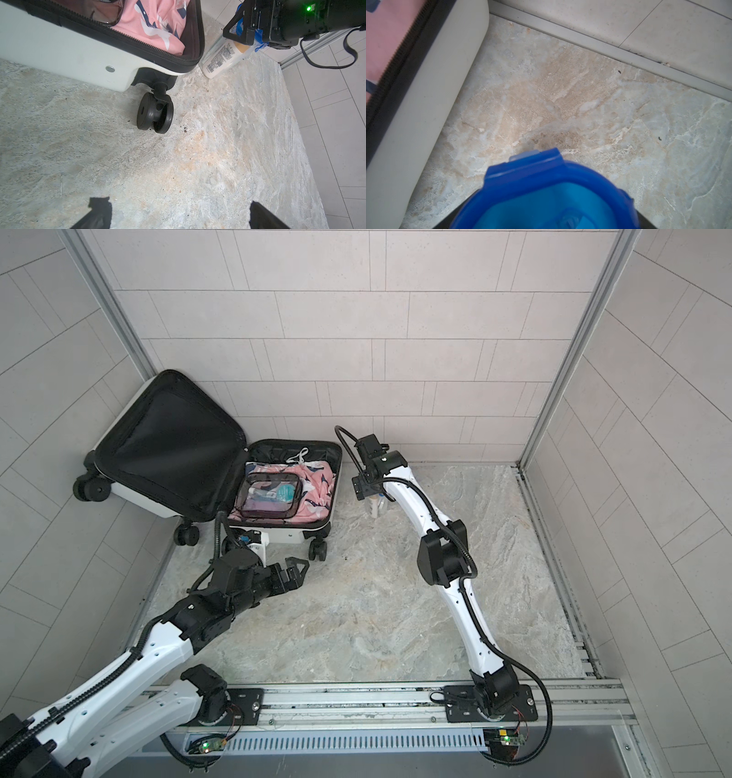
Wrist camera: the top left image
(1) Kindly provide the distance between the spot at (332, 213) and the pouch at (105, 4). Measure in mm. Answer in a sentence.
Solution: The segment joining the spot at (332, 213) and the pouch at (105, 4) has a length of 923 mm.
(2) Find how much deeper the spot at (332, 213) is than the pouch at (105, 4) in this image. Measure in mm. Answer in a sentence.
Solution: How much farther the spot at (332, 213) is than the pouch at (105, 4) from the camera: 349 mm.
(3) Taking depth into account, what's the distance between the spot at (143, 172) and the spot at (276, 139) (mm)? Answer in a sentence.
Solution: The spot at (276, 139) lies at a distance from the spot at (143, 172) of about 458 mm.
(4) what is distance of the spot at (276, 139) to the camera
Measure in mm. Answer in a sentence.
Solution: The camera is separated from the spot at (276, 139) by 491 mm.
